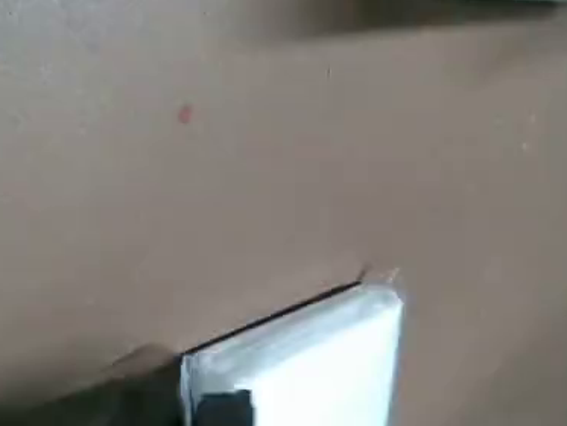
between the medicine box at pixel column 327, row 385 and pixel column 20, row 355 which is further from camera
The medicine box at pixel column 327, row 385
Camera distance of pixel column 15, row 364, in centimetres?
13.6 centimetres
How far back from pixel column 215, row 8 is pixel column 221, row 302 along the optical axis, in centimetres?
3.5 centimetres
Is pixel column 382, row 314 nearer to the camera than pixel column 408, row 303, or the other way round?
Pixel column 382, row 314
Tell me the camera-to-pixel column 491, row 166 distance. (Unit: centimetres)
29.9 centimetres
